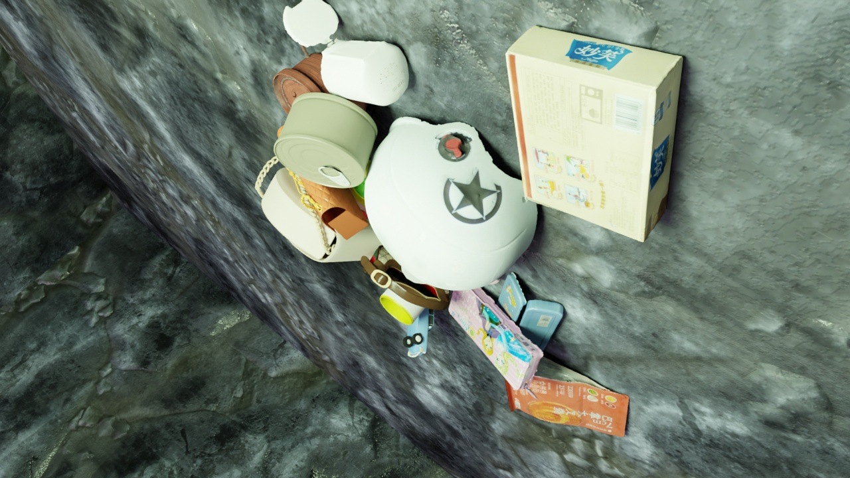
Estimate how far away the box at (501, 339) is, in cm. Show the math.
Edges: (453, 291), (530, 382)
Real size: about 21.2 cm
Size in the image = sqrt((530 - 453)^2 + (382 - 291)^2) = 119 px
Focal length: about 610 px
Depth = focal length * real size / size in the image = 610 * 21.2 / 119 = 108.7 cm
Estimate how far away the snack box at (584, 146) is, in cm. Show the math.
Edges: (595, 37), (595, 224)
Real size: about 19.2 cm
Size in the image = 224 - 37 = 187 px
Depth = focal length * real size / size in the image = 610 * 19.2 / 187 = 62.6 cm
